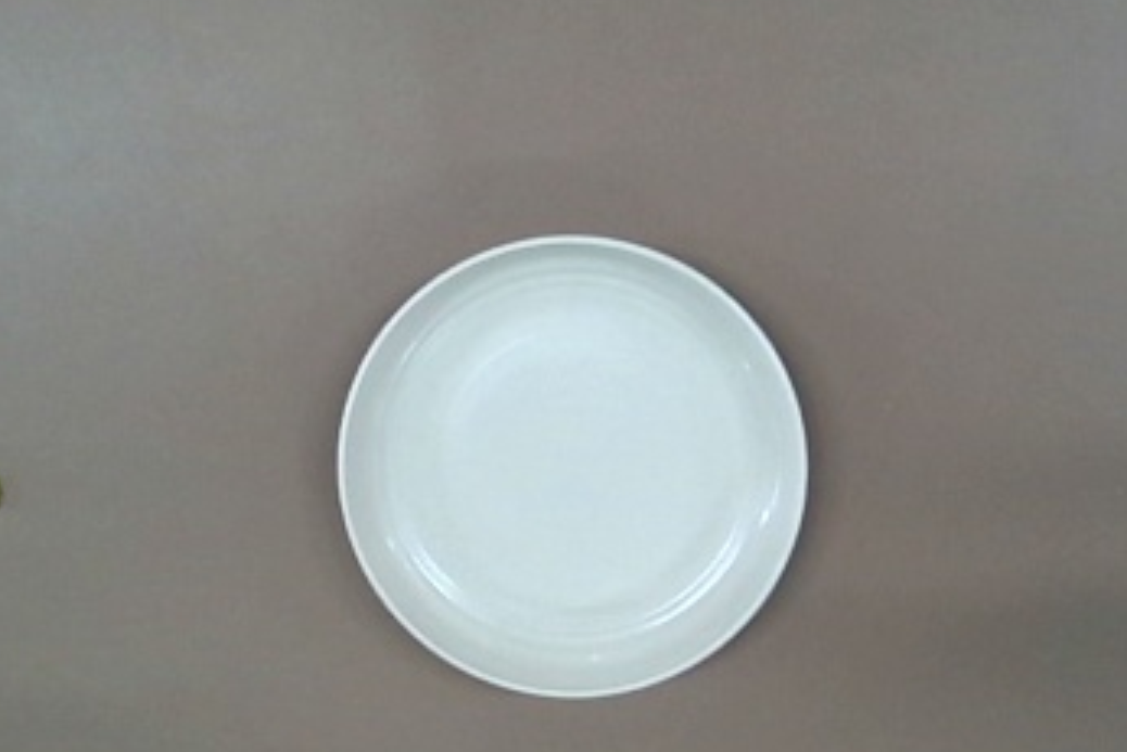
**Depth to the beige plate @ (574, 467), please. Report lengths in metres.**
Approximately 0.552 metres.

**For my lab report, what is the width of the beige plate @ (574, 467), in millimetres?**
Something like 200 millimetres.

